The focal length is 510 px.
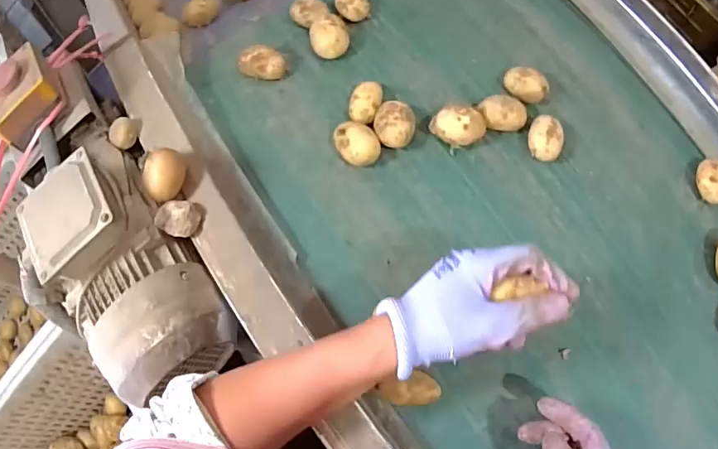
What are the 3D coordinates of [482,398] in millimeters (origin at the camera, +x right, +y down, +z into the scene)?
(114, 162, 449)

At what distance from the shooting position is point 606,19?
0.576 meters

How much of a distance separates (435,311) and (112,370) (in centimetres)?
28.8

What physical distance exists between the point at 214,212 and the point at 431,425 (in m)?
0.283

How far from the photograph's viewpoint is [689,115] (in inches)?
20.56

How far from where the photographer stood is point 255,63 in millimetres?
561

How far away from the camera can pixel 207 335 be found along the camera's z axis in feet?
1.390

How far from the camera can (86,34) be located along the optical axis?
23.79 inches

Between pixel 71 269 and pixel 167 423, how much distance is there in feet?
0.551

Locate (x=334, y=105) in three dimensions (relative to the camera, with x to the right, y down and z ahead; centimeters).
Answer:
(-3.1, -13.3, 56.2)

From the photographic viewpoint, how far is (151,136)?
513mm

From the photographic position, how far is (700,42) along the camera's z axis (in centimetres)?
164.7

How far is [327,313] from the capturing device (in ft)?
1.543

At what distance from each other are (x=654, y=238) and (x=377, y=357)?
350mm

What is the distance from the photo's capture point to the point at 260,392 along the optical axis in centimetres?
33.5

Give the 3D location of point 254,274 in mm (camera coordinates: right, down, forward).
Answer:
(-93, 41, 446)
